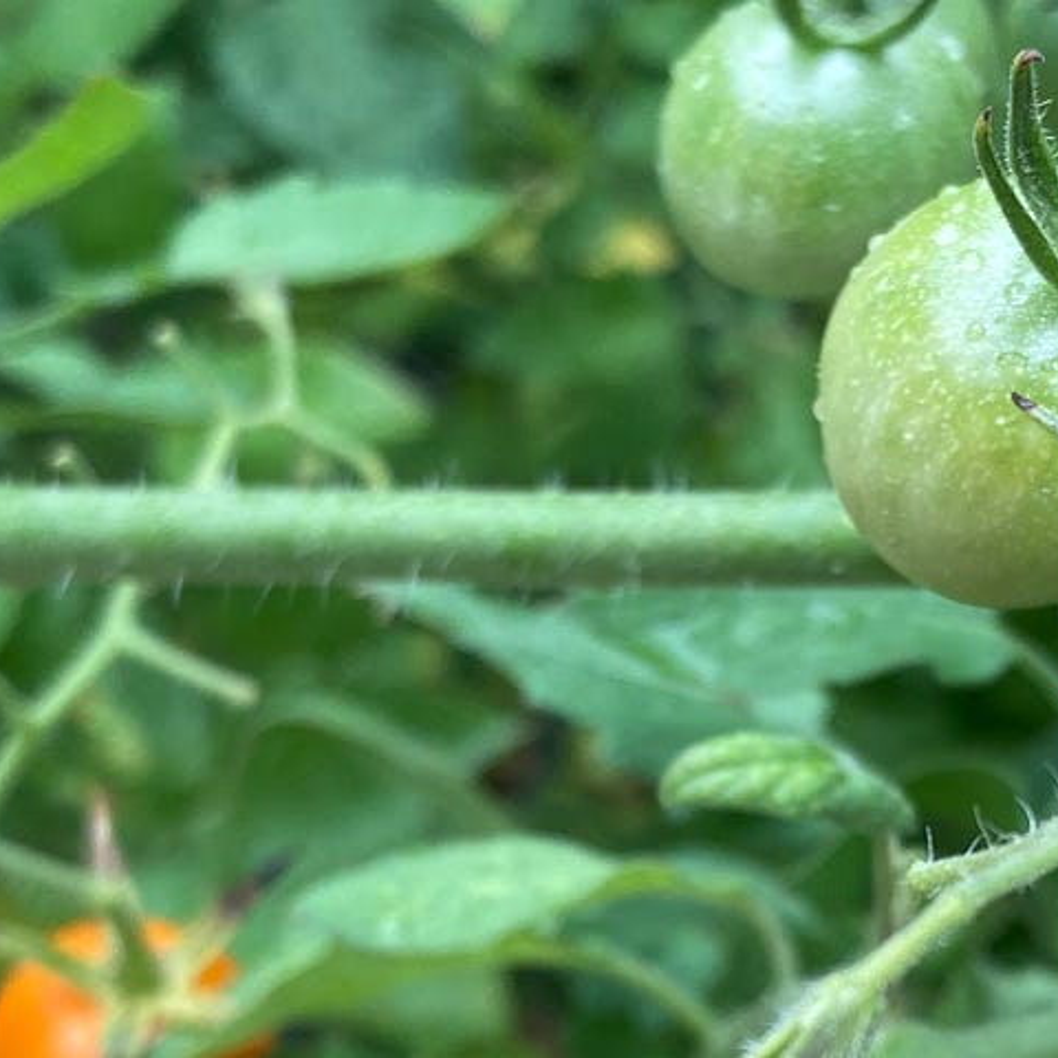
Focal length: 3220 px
From where the picture was taken, the green leaf at (704,657) is about 28.3cm away.
